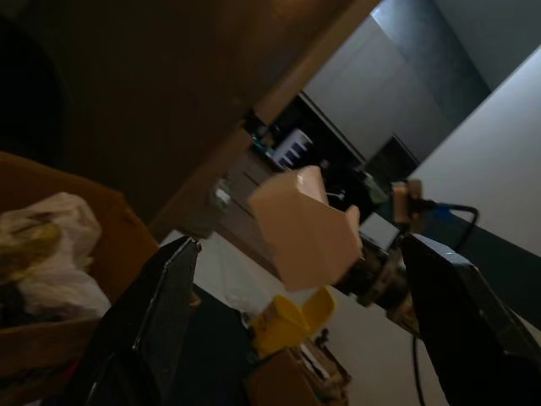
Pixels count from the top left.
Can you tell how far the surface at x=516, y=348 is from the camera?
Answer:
approximately 64 mm
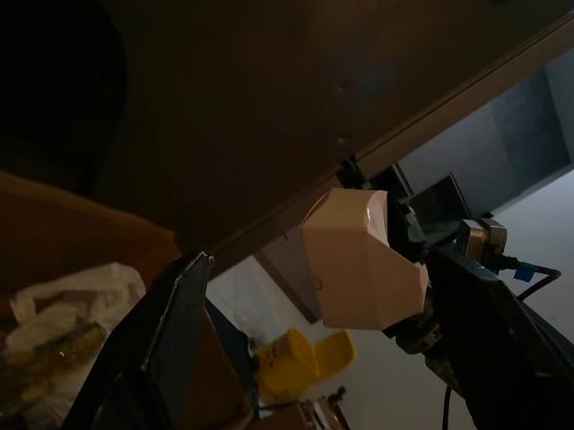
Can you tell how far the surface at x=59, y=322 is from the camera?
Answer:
approximately 322 mm
